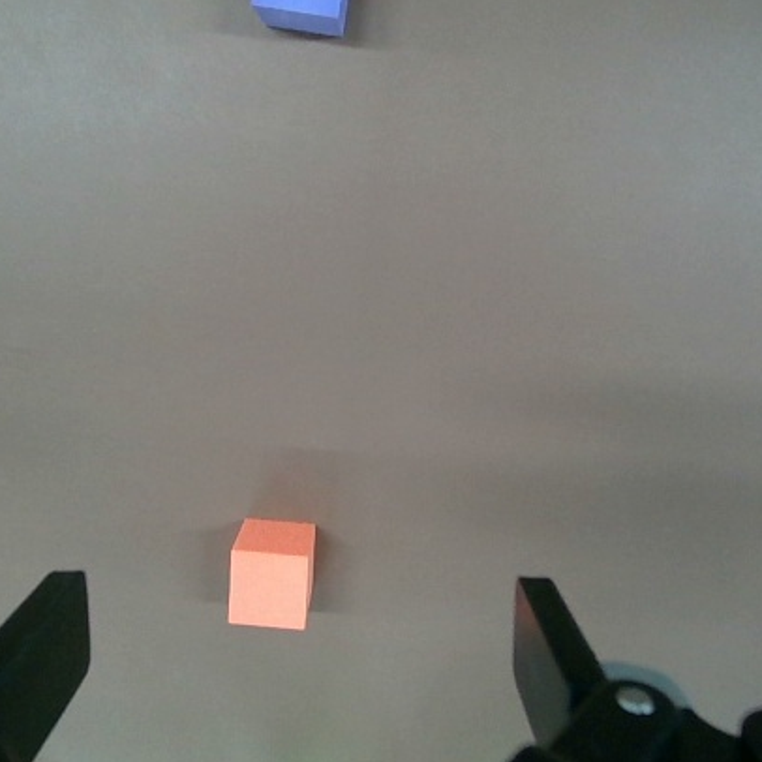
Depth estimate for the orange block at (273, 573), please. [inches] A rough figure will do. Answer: 22 in
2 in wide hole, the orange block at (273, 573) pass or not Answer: no
